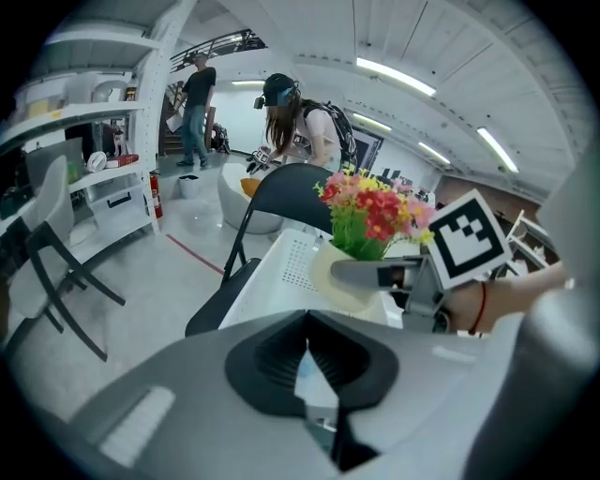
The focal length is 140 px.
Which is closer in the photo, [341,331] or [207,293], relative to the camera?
[341,331]

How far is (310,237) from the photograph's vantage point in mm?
388

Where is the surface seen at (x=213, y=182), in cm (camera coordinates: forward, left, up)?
(206.8, 154.7, 98.6)

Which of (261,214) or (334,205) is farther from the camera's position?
(261,214)

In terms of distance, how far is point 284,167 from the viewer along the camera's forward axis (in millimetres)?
416

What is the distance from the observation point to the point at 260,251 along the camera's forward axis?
1.188 m

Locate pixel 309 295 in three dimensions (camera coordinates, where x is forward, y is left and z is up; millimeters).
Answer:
(460, -19, -190)

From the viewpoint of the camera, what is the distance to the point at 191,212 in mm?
1305

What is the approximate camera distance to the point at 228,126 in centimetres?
348.2

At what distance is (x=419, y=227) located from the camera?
0.345ft

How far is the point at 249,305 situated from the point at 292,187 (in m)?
0.341

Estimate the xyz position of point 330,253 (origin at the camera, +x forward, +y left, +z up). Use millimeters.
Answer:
(190, -36, -18)

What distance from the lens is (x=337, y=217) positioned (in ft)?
0.618

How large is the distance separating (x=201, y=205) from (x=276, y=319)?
6.174 feet

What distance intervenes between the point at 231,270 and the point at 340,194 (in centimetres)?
44.4

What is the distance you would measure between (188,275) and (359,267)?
3.485 ft

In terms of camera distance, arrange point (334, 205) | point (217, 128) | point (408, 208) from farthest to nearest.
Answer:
point (217, 128), point (334, 205), point (408, 208)

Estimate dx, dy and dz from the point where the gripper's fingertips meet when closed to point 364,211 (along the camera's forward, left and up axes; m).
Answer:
(0.041, -0.060, 0.086)

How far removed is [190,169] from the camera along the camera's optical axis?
2.270 meters

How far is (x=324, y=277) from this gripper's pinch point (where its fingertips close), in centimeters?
8.5

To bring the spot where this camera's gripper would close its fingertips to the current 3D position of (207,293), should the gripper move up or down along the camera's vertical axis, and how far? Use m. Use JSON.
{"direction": "down", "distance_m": 0.277}

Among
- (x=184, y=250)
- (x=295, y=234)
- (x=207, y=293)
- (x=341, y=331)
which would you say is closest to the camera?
(x=341, y=331)

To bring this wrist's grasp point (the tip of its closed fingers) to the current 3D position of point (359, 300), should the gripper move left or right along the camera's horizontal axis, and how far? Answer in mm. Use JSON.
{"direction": "right", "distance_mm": 67}

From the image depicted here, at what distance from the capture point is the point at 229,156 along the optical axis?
137.42 inches

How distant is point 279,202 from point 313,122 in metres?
0.702

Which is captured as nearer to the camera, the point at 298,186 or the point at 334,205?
the point at 334,205

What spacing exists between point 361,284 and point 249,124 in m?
5.117
